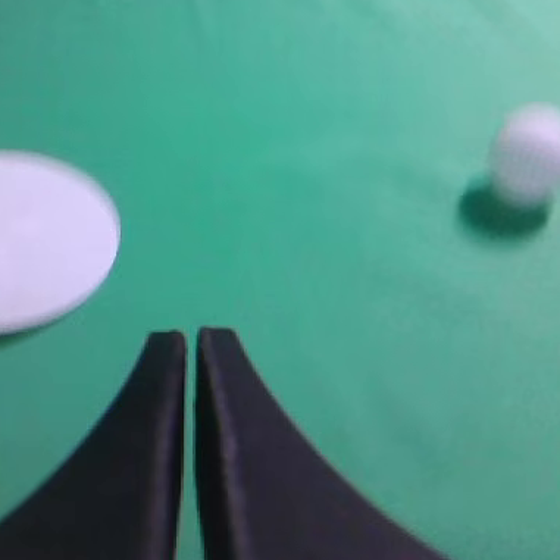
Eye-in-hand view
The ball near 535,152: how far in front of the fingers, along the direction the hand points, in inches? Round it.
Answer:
Something like 9in.
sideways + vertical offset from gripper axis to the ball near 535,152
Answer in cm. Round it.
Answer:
It's 17cm right and 4cm down.
